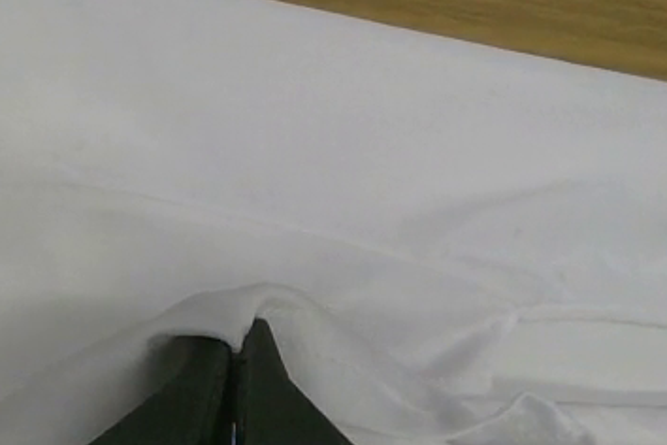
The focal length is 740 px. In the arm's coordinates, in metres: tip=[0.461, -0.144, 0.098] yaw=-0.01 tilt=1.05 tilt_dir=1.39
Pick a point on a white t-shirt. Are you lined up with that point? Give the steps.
White t-shirt: pixel (511, 261)
Going straight down, the gripper lands at: (178, 342)
Offset right in the picture ≈ 0.117 m
Offset up in the picture ≈ 0.027 m
Picture right, in the arm's axes = (cos(yaw), sin(yaw)) = (cos(-0.01), sin(-0.01)) = (1.000, -0.010)
Picture up, in the arm's axes = (-sin(yaw), cos(yaw)) = (0.010, 1.000)
Move = offset right × picture right + offset up × picture up = 0.117 × (1.000, -0.010) + 0.027 × (0.010, 1.000) = (0.117, 0.026) m
Target = tip + move = (0.461, -0.144) + (0.117, 0.026) = (0.578, -0.118) m
Length of the move = √(0.117² + 0.026²) = 0.120 m
Lined up (within 0.02 m)? 0.120 ≥ 0.02, so no
